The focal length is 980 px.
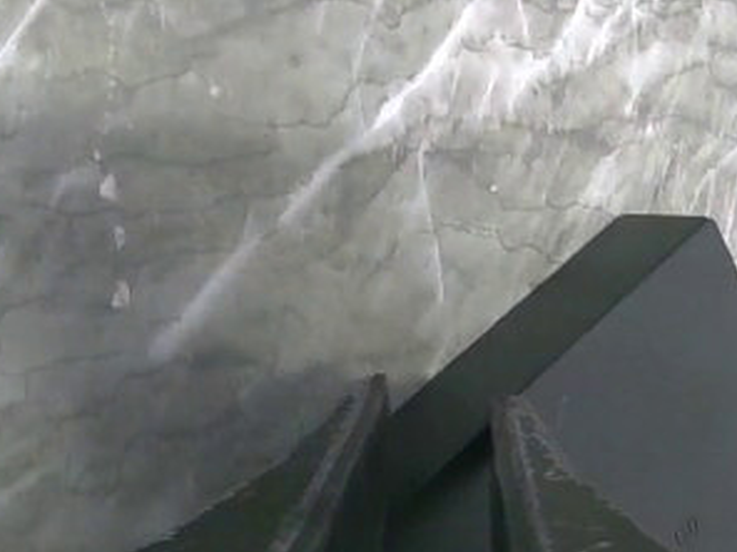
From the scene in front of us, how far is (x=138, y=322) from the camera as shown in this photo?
152 millimetres

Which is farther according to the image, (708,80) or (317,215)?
(708,80)

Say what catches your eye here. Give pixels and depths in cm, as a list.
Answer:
- switch [683,406]: 17.2 cm

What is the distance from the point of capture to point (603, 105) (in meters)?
0.186

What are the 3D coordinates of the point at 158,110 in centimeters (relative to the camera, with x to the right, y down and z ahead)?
(-3.1, -2.5, 15.1)

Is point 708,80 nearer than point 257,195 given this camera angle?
No

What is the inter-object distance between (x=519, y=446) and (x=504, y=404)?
0.021 metres

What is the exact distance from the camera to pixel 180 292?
15.4 cm

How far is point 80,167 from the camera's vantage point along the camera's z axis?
147mm

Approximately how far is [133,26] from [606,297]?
0.088 metres

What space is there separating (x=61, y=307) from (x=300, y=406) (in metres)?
0.041

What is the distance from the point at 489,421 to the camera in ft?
0.503

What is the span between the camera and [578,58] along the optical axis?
0.183 m

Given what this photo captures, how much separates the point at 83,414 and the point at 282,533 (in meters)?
0.067

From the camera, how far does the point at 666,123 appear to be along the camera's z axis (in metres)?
0.193

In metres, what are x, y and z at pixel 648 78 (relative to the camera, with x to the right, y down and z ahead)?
(0.056, -0.039, 0.190)

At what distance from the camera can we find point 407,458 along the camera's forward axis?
15.7 centimetres
